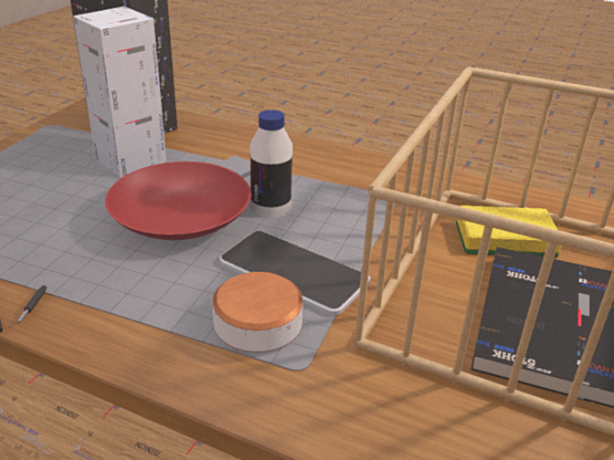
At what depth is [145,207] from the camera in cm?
80.5

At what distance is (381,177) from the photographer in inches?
21.29

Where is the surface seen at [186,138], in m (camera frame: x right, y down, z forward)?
(-0.181, -0.138, 0.987)

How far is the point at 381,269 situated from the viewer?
24.73 inches

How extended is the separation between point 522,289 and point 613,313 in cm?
8.4

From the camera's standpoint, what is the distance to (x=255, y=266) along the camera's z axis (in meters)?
0.706

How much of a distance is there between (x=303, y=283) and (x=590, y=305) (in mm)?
281

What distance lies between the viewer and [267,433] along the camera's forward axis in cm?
53.3

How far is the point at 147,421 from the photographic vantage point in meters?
1.408

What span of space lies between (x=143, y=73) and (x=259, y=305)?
15.14 inches

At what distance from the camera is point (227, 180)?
831 mm

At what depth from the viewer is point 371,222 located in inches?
21.36

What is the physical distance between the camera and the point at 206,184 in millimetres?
839

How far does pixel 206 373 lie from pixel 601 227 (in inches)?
19.62

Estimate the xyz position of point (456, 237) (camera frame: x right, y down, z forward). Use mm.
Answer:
(174, 9, 784)

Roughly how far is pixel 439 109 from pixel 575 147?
216.0 cm

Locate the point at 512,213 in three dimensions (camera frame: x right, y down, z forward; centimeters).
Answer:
(23.9, -2.0, 78.6)

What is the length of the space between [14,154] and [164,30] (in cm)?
27.8
